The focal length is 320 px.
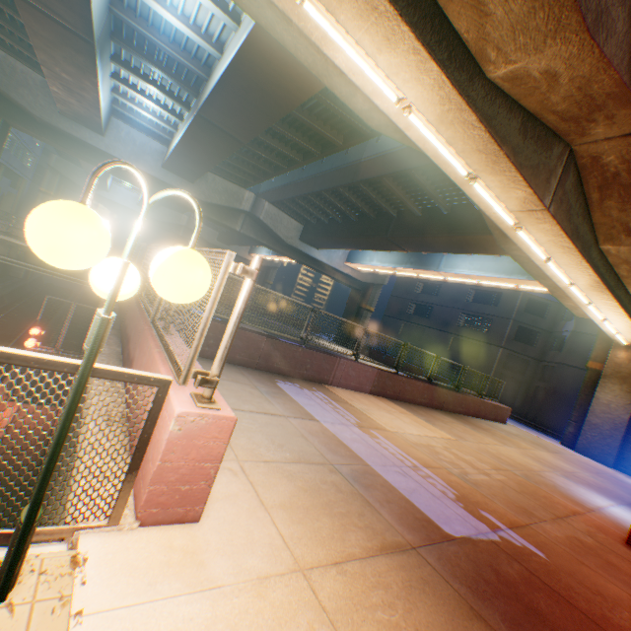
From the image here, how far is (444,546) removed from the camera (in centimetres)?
356

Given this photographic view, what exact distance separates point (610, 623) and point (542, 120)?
8070mm

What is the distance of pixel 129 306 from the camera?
7.30 meters

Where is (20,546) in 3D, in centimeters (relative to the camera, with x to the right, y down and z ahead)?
(-150, 118, 161)

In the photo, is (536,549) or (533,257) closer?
(536,549)

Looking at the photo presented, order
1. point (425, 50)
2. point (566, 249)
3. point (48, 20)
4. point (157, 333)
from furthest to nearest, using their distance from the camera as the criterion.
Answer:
point (48, 20)
point (566, 249)
point (425, 50)
point (157, 333)

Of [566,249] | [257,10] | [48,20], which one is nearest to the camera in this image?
[257,10]

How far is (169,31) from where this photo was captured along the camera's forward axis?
35.1ft

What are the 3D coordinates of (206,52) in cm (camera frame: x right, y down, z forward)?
(-381, -920, 1105)

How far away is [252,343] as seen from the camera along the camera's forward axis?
846 centimetres

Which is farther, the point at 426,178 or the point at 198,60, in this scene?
the point at 426,178

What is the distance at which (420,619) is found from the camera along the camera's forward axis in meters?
2.46

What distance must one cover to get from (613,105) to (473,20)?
129 inches

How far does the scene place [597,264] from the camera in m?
9.74

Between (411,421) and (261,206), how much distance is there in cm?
2058

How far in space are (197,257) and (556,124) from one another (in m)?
8.40

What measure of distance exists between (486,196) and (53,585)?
922cm

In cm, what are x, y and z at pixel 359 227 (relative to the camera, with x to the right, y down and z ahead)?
(288, -579, 2072)

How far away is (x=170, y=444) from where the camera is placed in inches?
92.7

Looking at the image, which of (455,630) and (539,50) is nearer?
(455,630)

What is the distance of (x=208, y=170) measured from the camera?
18078mm

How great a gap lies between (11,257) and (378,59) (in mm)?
26879

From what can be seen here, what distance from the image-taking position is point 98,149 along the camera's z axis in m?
19.1
